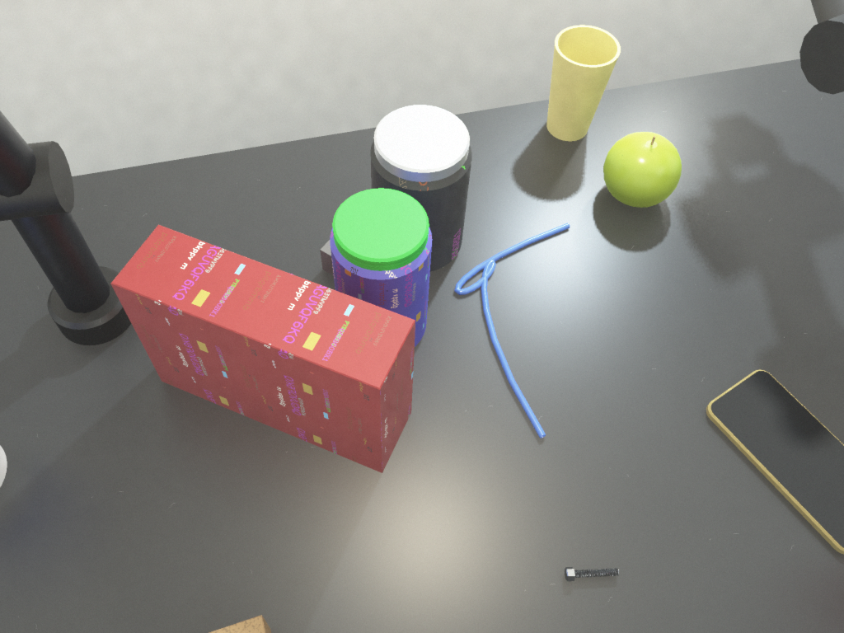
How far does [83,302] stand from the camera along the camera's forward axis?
0.664m

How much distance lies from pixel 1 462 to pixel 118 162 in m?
0.691

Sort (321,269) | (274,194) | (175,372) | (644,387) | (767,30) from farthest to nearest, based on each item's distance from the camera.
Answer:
(767,30) > (274,194) > (321,269) > (644,387) > (175,372)

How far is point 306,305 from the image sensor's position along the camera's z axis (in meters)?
0.550

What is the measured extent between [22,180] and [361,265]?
0.803 ft

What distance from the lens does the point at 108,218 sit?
0.781 meters

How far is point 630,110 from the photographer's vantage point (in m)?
0.896

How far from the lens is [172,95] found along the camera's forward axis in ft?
3.680

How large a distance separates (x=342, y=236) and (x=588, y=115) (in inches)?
14.87

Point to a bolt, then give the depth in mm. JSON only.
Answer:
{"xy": [588, 573], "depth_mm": 592}

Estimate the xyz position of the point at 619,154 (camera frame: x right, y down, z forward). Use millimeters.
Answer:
(199, -163, 771)

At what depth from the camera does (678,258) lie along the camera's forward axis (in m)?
0.776

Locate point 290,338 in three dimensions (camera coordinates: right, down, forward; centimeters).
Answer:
(-9.2, 1.5, 53.4)

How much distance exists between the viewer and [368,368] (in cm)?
52.3

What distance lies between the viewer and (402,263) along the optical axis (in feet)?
1.928

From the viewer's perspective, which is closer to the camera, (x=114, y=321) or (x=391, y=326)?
(x=391, y=326)

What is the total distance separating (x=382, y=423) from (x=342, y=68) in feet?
2.488
